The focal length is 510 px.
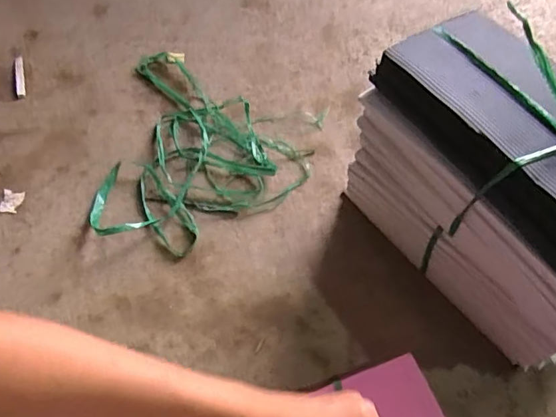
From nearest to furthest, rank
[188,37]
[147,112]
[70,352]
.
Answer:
[70,352] → [147,112] → [188,37]

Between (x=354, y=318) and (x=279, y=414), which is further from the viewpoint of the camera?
(x=354, y=318)

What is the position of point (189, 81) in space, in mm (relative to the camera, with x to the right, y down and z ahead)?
(-134, -193, 763)

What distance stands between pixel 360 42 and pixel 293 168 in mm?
316

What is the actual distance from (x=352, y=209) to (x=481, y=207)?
0.22m

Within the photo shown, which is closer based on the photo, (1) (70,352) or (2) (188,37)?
(1) (70,352)

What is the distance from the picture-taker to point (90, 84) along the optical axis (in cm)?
73.5

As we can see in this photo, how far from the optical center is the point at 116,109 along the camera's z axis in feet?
2.38

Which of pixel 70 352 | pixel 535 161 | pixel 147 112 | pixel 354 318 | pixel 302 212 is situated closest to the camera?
pixel 70 352

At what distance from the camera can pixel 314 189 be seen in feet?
2.22

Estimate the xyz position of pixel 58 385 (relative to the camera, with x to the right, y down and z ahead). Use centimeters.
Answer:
(-12.7, 10.3, 30.3)

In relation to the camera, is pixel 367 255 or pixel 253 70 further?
pixel 253 70

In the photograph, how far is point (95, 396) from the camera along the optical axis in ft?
1.02

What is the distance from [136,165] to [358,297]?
33.0cm

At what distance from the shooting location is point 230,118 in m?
0.74

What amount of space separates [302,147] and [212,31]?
0.908 feet

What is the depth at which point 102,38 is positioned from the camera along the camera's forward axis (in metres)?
0.78

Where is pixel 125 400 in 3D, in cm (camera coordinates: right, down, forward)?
(-9.3, 11.7, 31.7)

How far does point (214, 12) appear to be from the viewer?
0.87 metres

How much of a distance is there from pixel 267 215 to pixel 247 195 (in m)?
0.04

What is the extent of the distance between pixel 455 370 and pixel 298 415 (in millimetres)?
279

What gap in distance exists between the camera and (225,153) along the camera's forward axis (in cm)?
69.7

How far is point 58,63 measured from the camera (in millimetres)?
778
